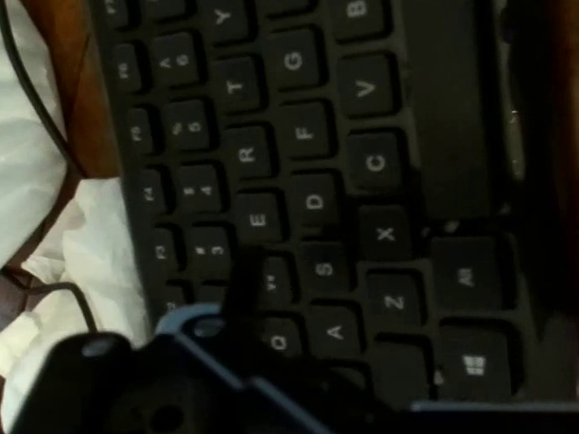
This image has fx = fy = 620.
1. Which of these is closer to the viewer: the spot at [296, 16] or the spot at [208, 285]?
The spot at [296, 16].
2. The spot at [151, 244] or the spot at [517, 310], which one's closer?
The spot at [517, 310].
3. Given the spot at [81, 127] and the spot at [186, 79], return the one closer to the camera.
The spot at [186, 79].
